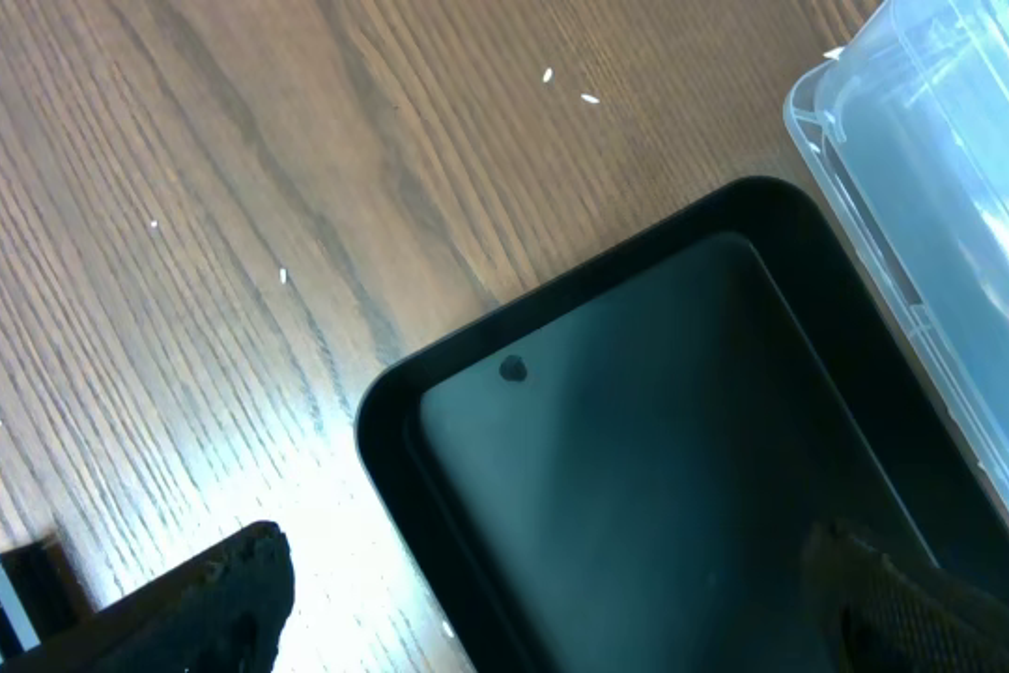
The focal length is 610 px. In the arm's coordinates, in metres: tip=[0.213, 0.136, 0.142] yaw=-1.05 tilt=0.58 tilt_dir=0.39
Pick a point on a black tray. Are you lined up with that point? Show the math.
Black tray: pixel (617, 442)
Spot straight below the gripper: (509, 464)
Gap right in the picture ≈ 0.045 m
Gap up in the picture ≈ 0.010 m
Picture right, in the arm's axes = (cos(yaw), sin(yaw)) = (cos(-1.05), sin(-1.05)) = (0.498, -0.867)
Picture up, in the arm's axes = (-sin(yaw), cos(yaw)) = (0.867, 0.498)
Move = gap right * picture right + gap up * picture up = 0.045 * (0.498, -0.867) + 0.010 * (0.867, 0.498) = (0.031, -0.034) m
New position = tip + move = (0.213, 0.136) + (0.031, -0.034) = (0.244, 0.102) m
Length of the move = sqrt(0.031^2 + (-0.034)^2) = 0.046 m
Lined up (within 0.02 m)? 0.046 >= 0.02, so no
